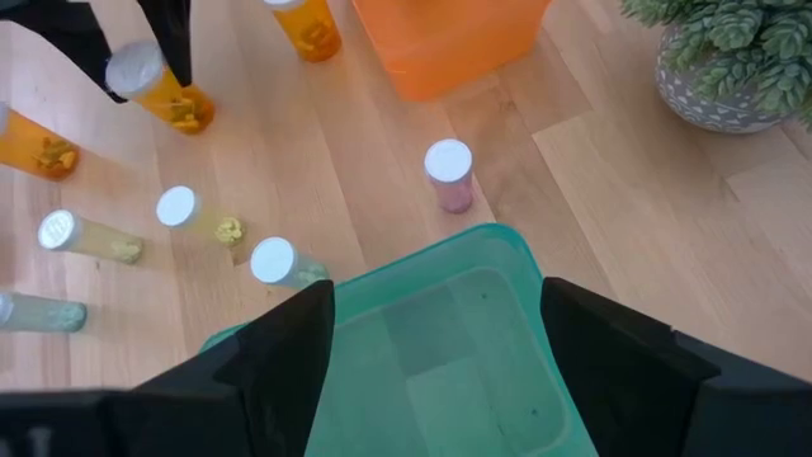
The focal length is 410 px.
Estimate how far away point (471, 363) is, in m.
0.255
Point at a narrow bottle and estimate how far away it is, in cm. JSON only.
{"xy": [142, 80], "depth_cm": 28.6}
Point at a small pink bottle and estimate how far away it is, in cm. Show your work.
Location: (449, 159)
Edges: (428, 175), (471, 175)
Span in the image = 471 − 428 = 43 px
Actual span ≈ 2.4 cm
Depth = focal length × actual span / span in the image = 410 × 2.4 / 43 = 22.9 cm
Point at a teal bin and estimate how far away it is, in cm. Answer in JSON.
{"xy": [444, 382], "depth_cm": 25.4}
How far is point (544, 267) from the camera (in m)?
0.264
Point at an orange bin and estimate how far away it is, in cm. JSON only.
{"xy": [444, 39], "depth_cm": 25.4}
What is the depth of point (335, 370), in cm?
26.8
